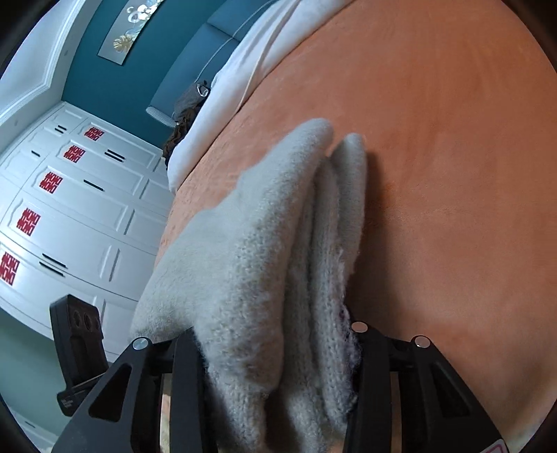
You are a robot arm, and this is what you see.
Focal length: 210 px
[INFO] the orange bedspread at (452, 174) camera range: 4.2 inches.
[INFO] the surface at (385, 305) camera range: 4.6 inches.
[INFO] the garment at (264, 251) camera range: 3.4 inches.
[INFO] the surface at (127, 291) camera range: 46.2 inches.
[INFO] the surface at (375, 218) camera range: 5.8 inches.
